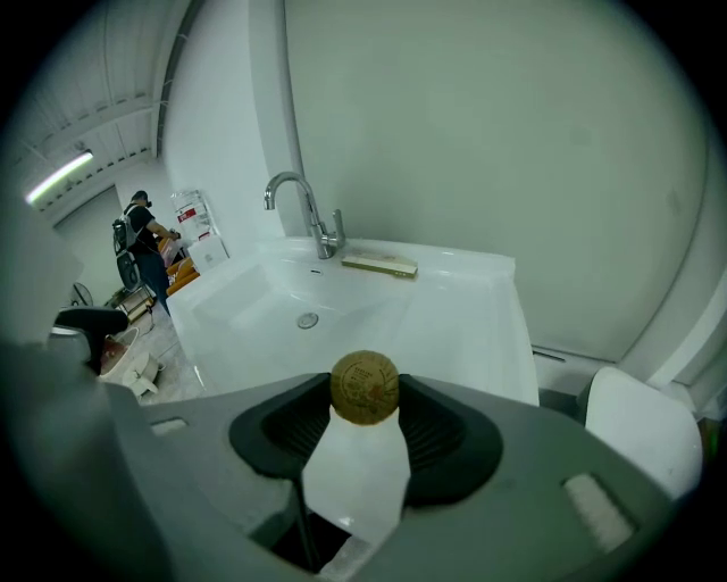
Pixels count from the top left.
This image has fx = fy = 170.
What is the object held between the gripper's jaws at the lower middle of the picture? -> It is a small, round, yellowish-brown object with markings printed on it.
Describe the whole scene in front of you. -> A white sink with a chrome faucet stands against a pale wall, with a narrow box lying on its back ledge. The gripper in the foreground holds a small round yellowish-brown object. In the background on the left, a person in dark clothes wearing a backpack stands near some items, under a bright ceiling light.
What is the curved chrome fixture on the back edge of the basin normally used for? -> It is a faucet, used to run water into the sink for washing.
which is deeper the ball seen at 365,387 or the surface at 223,184 -> surface at 223,184
